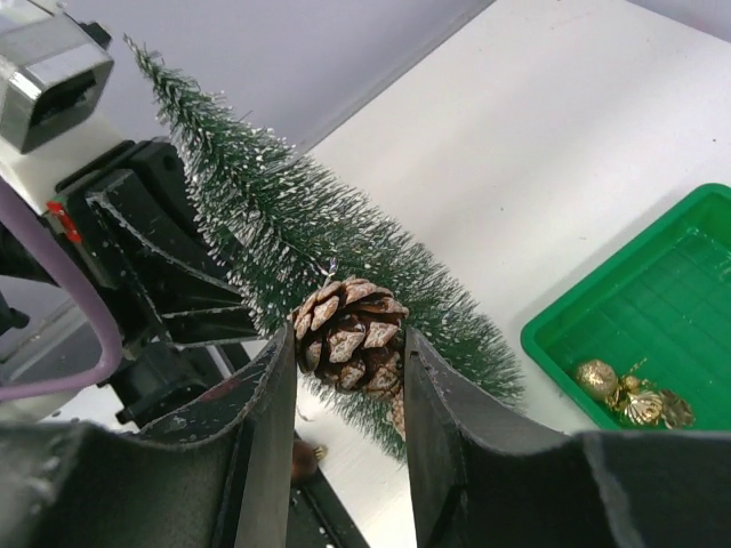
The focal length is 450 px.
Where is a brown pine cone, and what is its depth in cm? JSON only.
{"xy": [348, 320], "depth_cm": 13.5}
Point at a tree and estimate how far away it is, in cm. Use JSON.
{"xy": [278, 216], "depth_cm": 18.3}
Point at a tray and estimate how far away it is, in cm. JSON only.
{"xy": [653, 305], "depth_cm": 44.8}
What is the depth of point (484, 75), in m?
0.63
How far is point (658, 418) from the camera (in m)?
0.39
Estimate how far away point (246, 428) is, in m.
0.07
